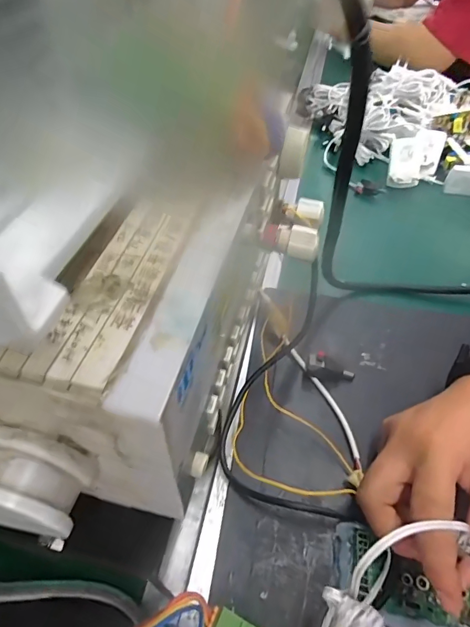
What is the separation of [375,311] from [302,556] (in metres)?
0.224

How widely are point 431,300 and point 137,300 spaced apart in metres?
0.364

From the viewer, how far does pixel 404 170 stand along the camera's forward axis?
50.7 centimetres

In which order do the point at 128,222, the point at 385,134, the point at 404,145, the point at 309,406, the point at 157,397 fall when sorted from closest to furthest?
1. the point at 157,397
2. the point at 128,222
3. the point at 309,406
4. the point at 404,145
5. the point at 385,134

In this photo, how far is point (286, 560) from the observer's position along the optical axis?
245mm

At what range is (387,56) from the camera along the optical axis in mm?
800

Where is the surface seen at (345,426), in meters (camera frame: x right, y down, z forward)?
(0.084, 0.085, 0.301)

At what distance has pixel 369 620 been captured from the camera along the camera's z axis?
0.528 ft

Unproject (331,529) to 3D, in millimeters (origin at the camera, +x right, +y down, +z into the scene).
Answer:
(62, 139, 256)

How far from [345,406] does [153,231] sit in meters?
0.234

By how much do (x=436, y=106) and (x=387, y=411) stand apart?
49.9cm

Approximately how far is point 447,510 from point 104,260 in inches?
8.11

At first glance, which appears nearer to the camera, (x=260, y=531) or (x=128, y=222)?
(x=128, y=222)

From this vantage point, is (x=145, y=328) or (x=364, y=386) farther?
(x=364, y=386)

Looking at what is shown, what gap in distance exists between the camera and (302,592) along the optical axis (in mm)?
235

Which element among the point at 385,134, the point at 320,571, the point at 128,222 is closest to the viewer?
the point at 128,222

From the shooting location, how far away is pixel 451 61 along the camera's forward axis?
770 millimetres

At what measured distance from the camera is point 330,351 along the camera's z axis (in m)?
0.346

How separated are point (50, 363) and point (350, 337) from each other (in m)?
0.299

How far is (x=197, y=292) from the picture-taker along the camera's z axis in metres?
0.125

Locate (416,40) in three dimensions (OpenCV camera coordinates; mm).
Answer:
(346, -520, 746)

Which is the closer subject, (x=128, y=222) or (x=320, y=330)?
(x=128, y=222)

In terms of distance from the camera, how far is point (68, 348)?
0.105 meters
